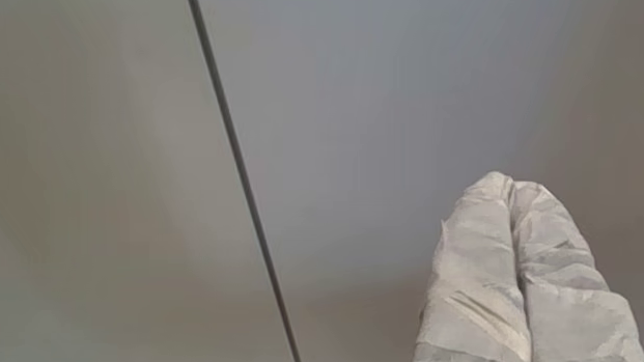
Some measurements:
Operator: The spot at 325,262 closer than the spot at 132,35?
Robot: Nope.
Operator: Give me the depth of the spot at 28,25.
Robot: 35.4 cm.
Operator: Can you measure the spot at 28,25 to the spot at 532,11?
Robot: 25.9 cm.
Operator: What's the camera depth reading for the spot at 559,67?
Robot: 41.0 cm.
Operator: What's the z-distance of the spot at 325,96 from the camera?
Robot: 40.0 cm.
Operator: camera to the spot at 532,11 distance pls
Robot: 38.3 cm.
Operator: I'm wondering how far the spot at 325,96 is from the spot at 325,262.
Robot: 13.8 cm.
